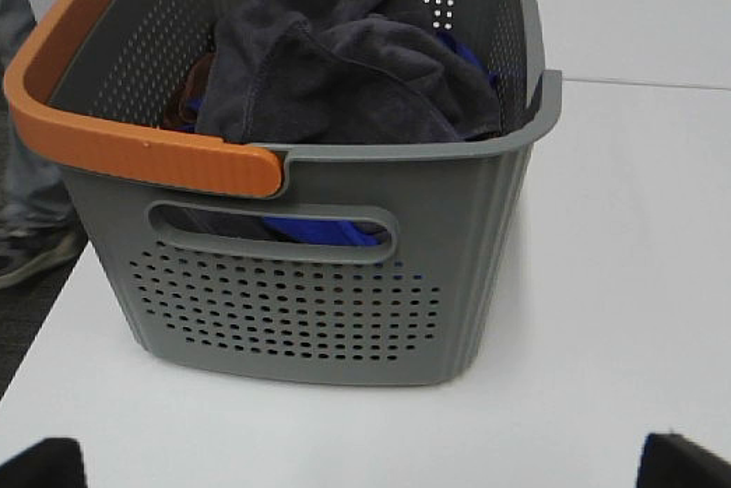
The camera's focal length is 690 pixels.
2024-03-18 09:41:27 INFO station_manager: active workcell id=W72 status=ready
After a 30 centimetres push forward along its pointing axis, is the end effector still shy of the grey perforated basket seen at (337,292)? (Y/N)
N.
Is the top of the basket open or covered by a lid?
Open, no lid
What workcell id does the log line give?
The workcell id in the log line is W72.
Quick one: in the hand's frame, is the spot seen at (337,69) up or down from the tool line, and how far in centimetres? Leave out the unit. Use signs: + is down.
-5.6
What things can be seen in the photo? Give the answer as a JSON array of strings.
["basket", "cloth items", "table", "gripper tips", "person's leg and shoe"]
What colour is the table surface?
The table surface is white.
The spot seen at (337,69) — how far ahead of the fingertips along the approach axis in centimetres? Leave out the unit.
36.2
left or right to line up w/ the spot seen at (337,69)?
left
